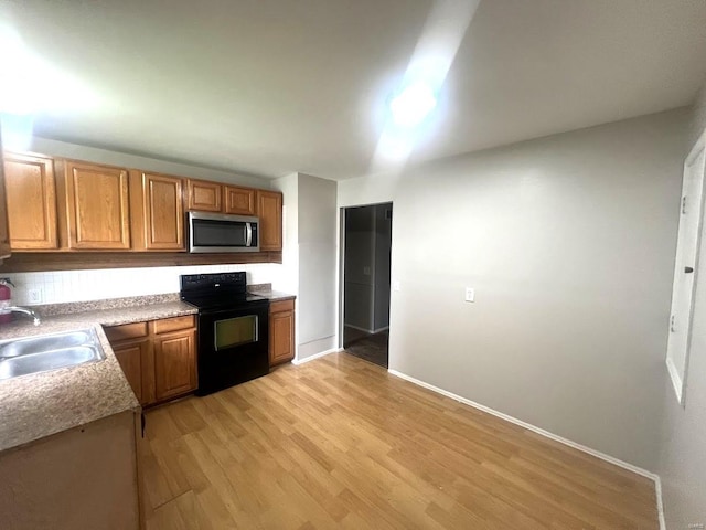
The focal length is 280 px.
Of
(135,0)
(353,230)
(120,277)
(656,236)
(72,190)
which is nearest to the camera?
(135,0)

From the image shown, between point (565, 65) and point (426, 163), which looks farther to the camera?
point (426, 163)

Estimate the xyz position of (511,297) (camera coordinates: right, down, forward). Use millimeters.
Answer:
(1349, 277, 2363)

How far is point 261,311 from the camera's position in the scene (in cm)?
312

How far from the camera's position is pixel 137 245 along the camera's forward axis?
8.52ft

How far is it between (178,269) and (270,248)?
40.9 inches

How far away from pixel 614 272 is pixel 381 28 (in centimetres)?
211

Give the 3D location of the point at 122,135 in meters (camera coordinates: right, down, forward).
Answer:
(-1.89, -1.06, 2.28)

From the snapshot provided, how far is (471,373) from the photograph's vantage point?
2627 mm

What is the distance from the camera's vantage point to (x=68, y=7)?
1026 millimetres

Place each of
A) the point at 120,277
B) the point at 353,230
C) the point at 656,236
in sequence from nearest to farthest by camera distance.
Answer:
the point at 656,236 < the point at 120,277 < the point at 353,230

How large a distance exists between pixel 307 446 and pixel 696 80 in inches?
125

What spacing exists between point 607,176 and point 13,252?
4.35 meters

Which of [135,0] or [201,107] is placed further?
[201,107]

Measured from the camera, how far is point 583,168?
199 centimetres

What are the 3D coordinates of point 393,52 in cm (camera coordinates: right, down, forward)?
(18, -95, 124)

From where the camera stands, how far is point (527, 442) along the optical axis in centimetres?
215

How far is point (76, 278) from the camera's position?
8.26ft

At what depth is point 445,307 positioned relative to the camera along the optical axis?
9.16 feet

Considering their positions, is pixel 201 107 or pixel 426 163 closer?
pixel 201 107

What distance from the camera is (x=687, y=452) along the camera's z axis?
1.21 meters

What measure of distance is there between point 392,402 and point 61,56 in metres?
3.20

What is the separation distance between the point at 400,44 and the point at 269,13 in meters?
0.54
